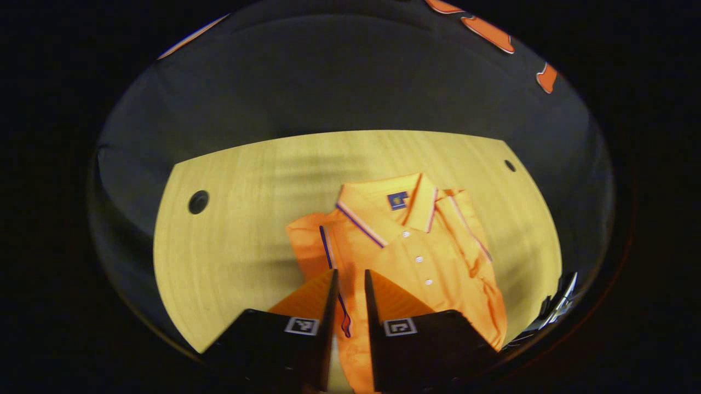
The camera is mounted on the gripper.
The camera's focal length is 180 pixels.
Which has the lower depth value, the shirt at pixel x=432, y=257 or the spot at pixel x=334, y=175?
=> The shirt at pixel x=432, y=257
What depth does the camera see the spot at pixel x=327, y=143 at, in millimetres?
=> 353 mm
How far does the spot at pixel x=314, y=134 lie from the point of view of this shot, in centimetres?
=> 36.6 cm
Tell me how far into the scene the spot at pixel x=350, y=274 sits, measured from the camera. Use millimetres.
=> 209 mm
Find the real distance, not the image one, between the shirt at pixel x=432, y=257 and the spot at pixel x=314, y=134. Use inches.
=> 14.3 in
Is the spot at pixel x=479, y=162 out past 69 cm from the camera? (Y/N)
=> N
